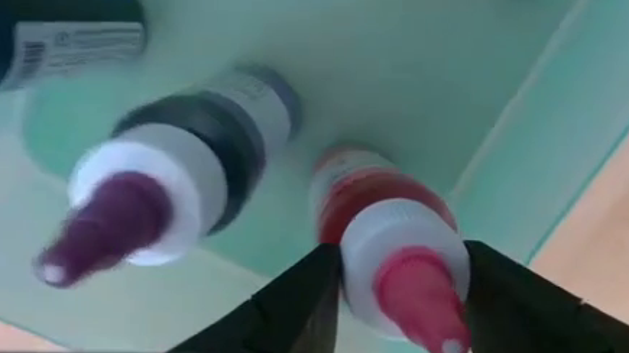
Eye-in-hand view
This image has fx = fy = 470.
Please report the distance between the lens and the surface at (516, 327).

0.072 meters

Using depth, how far is the surface at (499, 80) from the surface at (203, 155)?

0.125 meters

Is it more than 0.3 meters from the camera to the surface at (499, 80)?

no

From where this photo was taken, how far away is the surface at (623, 229)?

0.185 meters

Could you tell me how far apart the surface at (623, 229) and the surface at (354, 13) really are?

0.143 meters

What's the distance to the surface at (116, 9) from the camera position?

0.160 meters

what is distance between the surface at (116, 9) and the surface at (516, 327)

0.153 meters

camera to the surface at (354, 13) distance pls

0.173 meters

